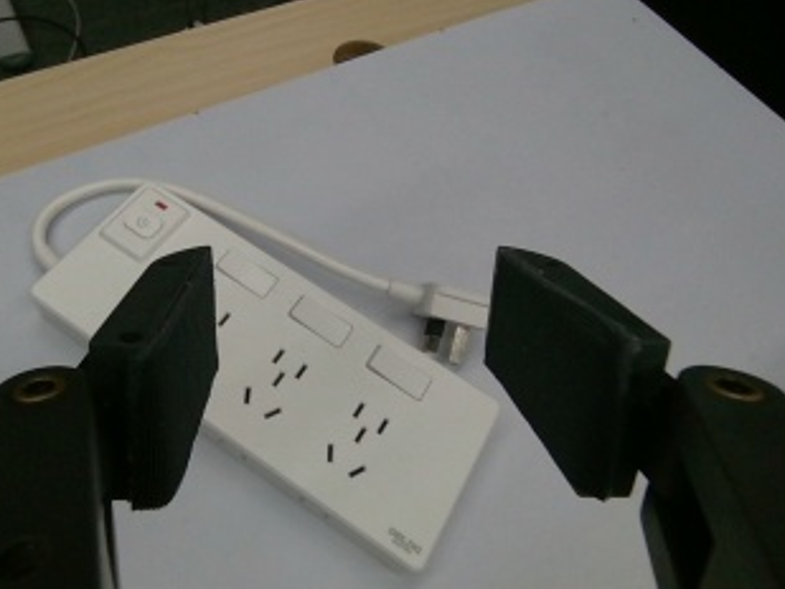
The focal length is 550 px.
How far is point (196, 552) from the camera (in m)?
0.234
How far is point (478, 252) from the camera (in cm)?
31.3
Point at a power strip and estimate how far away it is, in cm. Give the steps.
Position in the image: (349, 417)
Opposite edges: (220, 440), (320, 290)
Span in pixels = sqrt((320 - 220)**2 + (440 - 290)**2) = 180 px
Actual span ~ 8.4 cm
Depth = focal length * actual span / span in pixels = 550 * 8.4 / 180 = 25.7 cm
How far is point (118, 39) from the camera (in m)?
1.311
